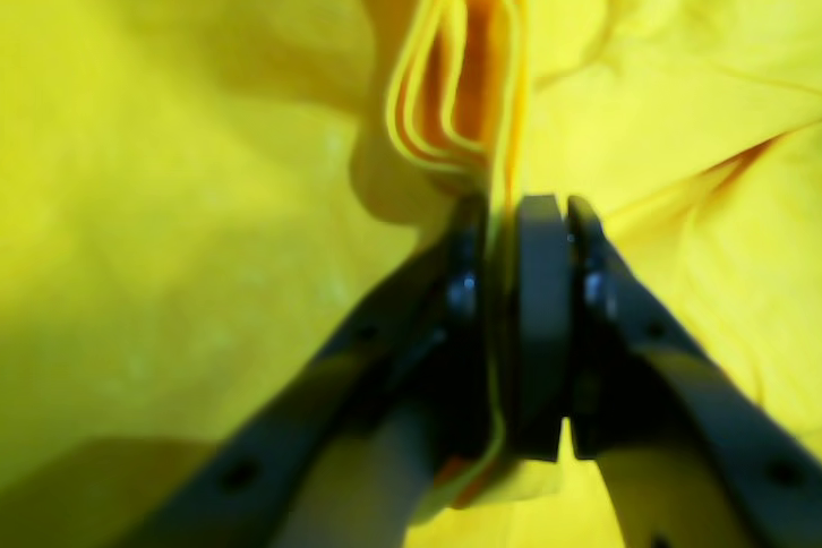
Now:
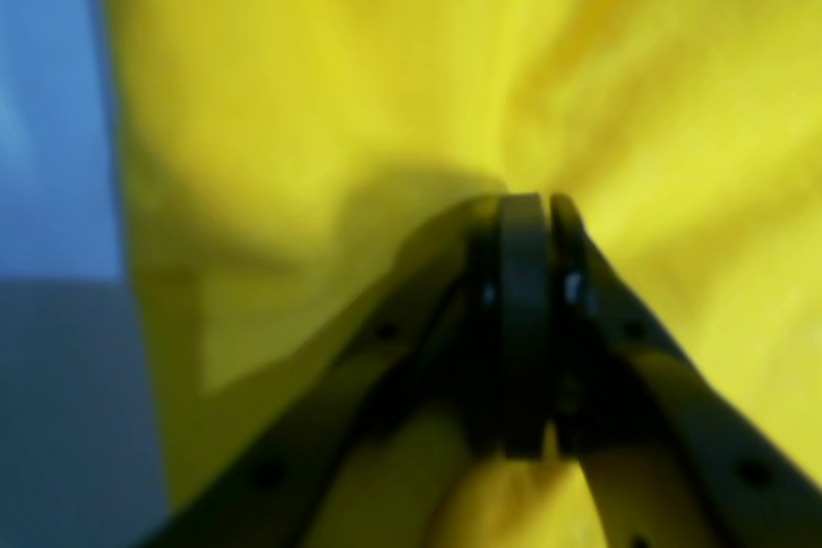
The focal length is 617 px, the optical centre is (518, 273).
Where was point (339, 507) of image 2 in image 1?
on the gripper
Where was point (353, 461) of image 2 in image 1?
on the gripper
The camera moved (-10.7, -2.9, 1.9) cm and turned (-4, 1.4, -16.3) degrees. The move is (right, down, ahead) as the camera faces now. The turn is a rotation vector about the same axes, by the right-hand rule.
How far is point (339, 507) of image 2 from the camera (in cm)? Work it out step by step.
Match in image 1: it moves with the camera, so can't triangulate
Estimated depth: about 6.5 cm
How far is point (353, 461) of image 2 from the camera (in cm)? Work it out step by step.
Match in image 1: it moves with the camera, so can't triangulate
Estimated depth: about 6.8 cm
